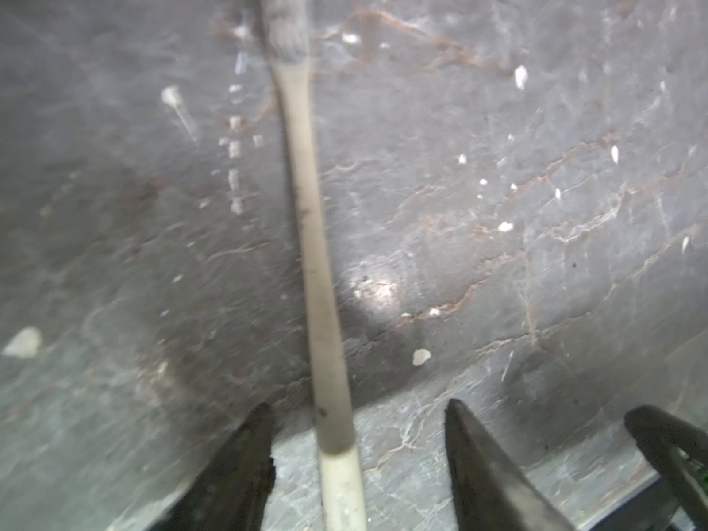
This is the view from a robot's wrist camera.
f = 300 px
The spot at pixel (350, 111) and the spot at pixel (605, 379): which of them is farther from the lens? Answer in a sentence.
Between the spot at pixel (350, 111) and the spot at pixel (605, 379), the object deeper in the scene is the spot at pixel (605, 379).
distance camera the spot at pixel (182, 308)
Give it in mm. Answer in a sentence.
In this image, the depth of the spot at pixel (182, 308) is roughly 83 mm.
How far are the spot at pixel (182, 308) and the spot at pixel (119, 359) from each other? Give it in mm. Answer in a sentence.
distance from the spot at pixel (182, 308) to the spot at pixel (119, 359) is roughly 20 mm
